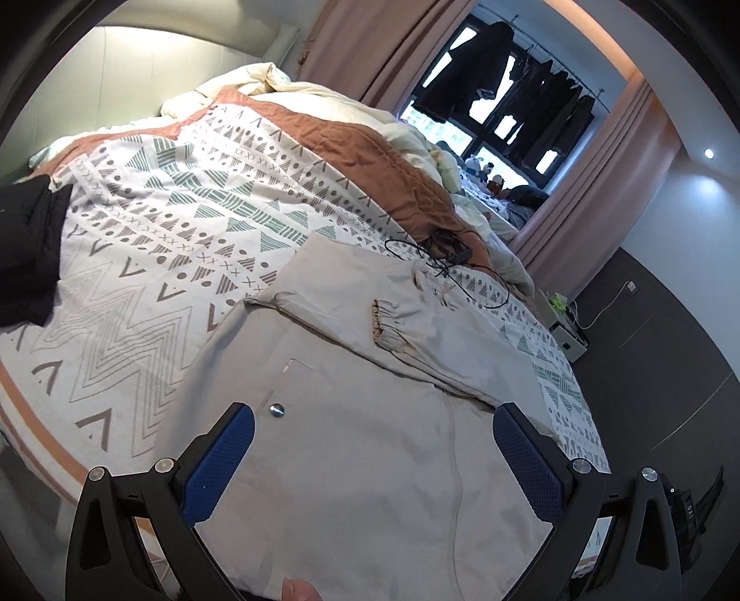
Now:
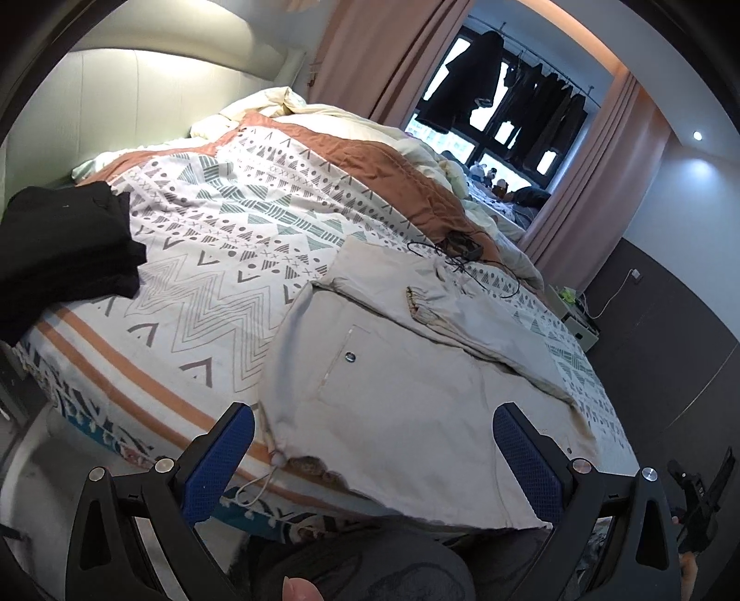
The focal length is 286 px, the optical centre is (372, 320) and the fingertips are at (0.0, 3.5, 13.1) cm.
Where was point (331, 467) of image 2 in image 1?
[232, 566]
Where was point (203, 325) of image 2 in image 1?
[105, 364]
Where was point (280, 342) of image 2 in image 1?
[185, 392]
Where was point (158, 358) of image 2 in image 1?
[56, 410]
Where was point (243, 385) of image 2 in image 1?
[143, 447]
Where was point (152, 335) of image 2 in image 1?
[53, 378]
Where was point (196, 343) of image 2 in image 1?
[96, 389]
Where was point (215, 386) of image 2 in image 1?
[111, 448]
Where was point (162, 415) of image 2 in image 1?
[62, 480]
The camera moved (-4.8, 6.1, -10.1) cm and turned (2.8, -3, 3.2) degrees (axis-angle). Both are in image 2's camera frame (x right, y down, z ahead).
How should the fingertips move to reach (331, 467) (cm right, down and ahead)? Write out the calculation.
Same point in image 1: (232, 566)
Lens distortion: too large to triangulate
Estimated depth ~ 22.7 cm
Right of the camera ~ -3.6 cm
Down from the camera ~ 13.0 cm
From the fingertips = (right, down, depth) - fingertips = (-3.6, 13.0, 22.7) - (0.0, 3.5, 13.1) = (-3.6, 9.5, 9.6) cm
Would the fingertips close on that exact spot? no
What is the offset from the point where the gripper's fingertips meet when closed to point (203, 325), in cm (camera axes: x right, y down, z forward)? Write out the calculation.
Same point in image 1: (105, 364)
Lens distortion: too large to triangulate
Estimated depth ~ 30.0 cm
Right of the camera ~ -20.4 cm
Down from the camera ~ 0.6 cm
From the fingertips = (right, down, depth) - fingertips = (-20.4, 0.6, 30.0) - (0.0, 3.5, 13.1) = (-20.4, -2.9, 16.9) cm
Would the fingertips close on that exact spot? no
